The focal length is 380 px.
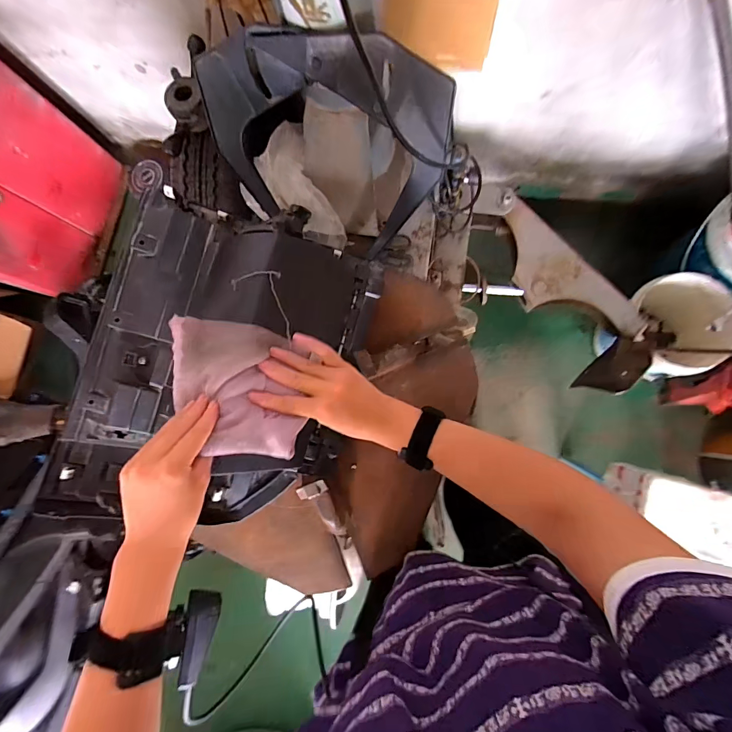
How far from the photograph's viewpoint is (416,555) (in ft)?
1.526

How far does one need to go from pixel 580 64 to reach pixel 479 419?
37.26 inches

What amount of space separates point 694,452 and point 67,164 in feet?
7.040

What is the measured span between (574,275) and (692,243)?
0.369 meters

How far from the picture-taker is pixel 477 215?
1.042 metres

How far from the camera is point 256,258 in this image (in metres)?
0.414

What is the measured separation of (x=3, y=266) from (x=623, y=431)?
1920 mm

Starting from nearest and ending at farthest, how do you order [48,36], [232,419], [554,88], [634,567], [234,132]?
[634,567]
[232,419]
[234,132]
[554,88]
[48,36]

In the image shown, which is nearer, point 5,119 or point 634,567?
point 634,567

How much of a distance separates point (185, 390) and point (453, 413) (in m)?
0.394

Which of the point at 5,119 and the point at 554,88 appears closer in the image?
the point at 554,88

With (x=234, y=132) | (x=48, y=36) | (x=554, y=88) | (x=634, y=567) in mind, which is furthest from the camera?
(x=48, y=36)

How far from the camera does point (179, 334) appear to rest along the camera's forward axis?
14.99 inches

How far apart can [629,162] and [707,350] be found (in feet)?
1.848

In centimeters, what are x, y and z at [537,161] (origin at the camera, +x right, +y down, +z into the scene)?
(54.3, -64.7, 119.8)

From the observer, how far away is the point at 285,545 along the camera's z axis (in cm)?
62.7

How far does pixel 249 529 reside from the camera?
0.625 metres

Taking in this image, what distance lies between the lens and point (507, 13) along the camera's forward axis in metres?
0.834

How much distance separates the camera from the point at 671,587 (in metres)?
0.207

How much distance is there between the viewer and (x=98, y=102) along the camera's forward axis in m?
1.250

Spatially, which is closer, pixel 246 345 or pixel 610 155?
pixel 246 345

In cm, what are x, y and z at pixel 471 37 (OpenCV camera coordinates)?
(19.0, -58.9, 68.1)

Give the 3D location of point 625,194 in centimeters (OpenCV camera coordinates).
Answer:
(77.7, -51.3, 113.8)
